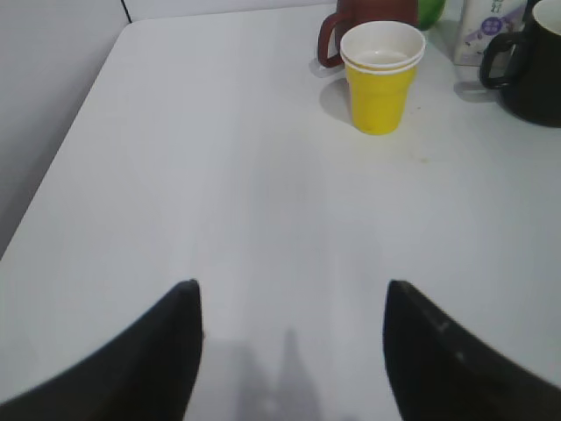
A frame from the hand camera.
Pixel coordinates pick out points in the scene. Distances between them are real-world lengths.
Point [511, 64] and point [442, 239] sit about 19 cm from each other.
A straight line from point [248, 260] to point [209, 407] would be 11 cm long.
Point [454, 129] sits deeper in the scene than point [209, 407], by 14 cm.
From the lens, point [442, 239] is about 33 cm away.
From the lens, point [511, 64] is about 40 cm away.
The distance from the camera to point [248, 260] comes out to 33 cm.
